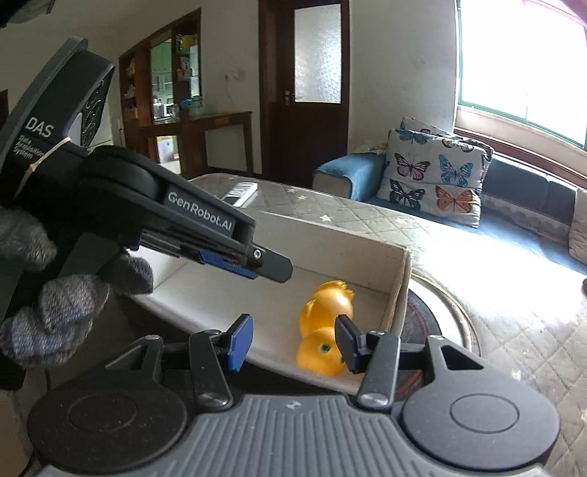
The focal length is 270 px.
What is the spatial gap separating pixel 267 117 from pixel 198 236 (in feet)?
8.134

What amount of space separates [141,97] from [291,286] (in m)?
4.478

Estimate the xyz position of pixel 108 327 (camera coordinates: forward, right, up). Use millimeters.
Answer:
(266, -223, -88)

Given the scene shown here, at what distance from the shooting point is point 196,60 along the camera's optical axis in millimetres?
2450

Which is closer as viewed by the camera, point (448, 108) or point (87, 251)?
point (87, 251)

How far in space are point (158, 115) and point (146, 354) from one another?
15.568ft

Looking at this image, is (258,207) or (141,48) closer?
(258,207)

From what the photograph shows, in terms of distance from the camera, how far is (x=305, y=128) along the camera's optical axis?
7.285 ft

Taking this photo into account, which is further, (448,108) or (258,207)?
(448,108)

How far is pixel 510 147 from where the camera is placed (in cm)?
141.9

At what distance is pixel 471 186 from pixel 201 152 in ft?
8.691

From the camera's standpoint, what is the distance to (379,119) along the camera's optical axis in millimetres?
1719

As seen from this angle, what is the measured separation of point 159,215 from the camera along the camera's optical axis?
9.4cm

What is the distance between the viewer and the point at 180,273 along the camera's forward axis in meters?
0.350

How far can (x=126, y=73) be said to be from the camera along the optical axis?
3083 mm

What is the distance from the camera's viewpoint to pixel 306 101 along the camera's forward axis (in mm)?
2145

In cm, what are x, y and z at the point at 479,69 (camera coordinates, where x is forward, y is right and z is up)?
(156.2, 166.0, 164.2)

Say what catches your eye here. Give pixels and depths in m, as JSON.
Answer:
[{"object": "yellow rubber duck", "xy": [325, 323], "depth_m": 0.228}]
